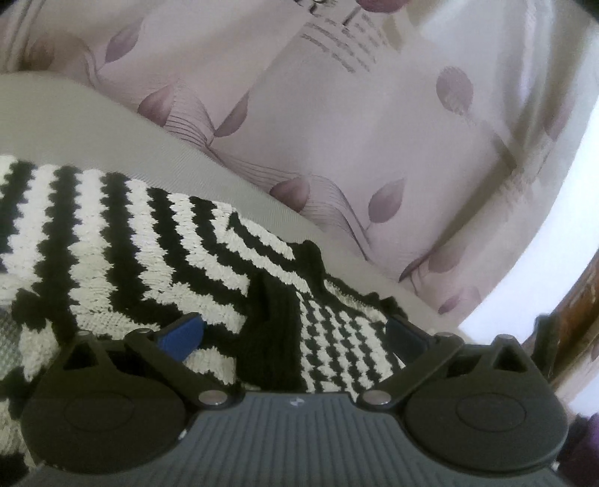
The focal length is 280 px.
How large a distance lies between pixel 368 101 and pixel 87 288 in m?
0.38

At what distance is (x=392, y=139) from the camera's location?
379 millimetres

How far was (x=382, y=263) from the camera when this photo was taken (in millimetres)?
493

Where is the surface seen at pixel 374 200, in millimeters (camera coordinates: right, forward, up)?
(124, 431, 77)

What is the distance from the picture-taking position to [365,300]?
12.52 inches

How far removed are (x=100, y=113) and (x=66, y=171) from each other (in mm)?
177

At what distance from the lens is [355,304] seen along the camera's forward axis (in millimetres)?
299

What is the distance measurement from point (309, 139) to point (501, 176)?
1.159 ft

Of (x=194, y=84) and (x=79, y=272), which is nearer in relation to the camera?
(x=79, y=272)

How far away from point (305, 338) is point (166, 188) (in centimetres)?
18.2

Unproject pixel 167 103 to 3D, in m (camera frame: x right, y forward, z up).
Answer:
(-0.189, 0.337, 0.213)

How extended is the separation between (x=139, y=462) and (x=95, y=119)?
0.35m

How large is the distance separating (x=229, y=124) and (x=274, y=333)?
294 mm

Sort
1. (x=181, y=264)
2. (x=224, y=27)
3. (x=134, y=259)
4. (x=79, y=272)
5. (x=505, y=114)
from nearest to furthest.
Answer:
1. (x=79, y=272)
2. (x=134, y=259)
3. (x=181, y=264)
4. (x=224, y=27)
5. (x=505, y=114)

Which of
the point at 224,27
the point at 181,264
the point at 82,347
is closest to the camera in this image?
the point at 82,347

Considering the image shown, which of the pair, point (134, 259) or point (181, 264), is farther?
point (181, 264)

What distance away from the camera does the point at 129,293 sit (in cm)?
12.7

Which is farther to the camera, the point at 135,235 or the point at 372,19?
the point at 372,19

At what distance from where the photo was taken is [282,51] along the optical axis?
28.3 cm

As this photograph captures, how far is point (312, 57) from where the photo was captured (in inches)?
11.08

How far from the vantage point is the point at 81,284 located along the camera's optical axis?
10.7 centimetres

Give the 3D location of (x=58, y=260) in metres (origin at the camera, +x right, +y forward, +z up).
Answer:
(-0.123, 0.105, -0.006)

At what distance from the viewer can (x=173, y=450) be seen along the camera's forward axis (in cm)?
4.0
